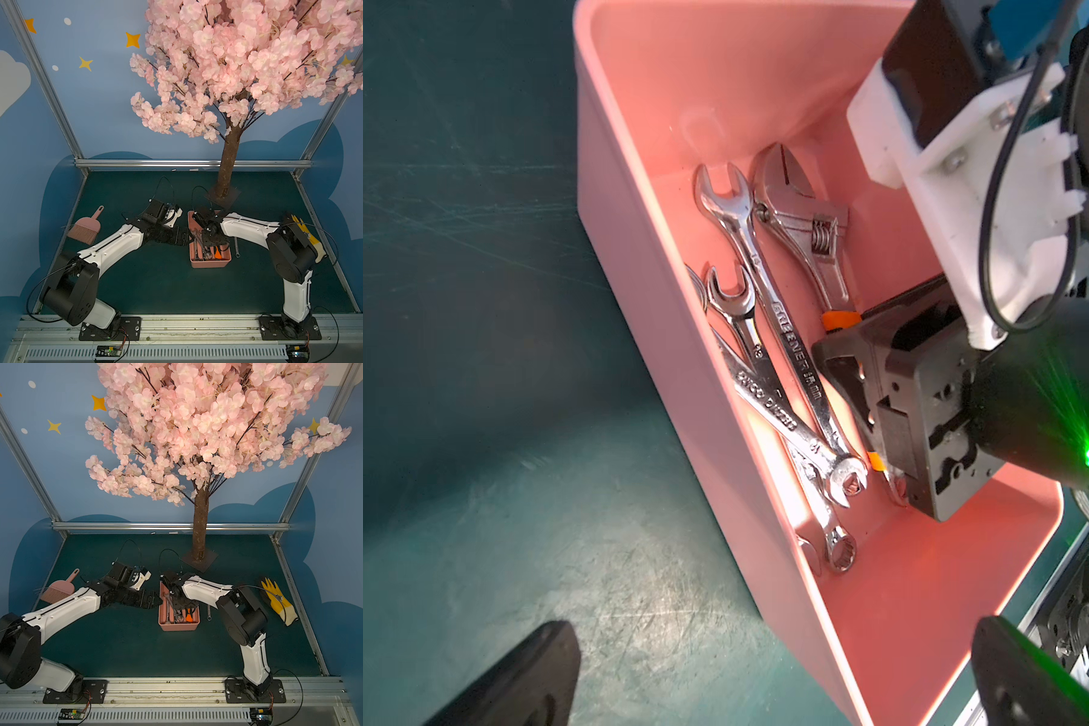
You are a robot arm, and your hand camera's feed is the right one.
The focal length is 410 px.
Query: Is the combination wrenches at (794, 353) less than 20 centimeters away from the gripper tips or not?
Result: yes
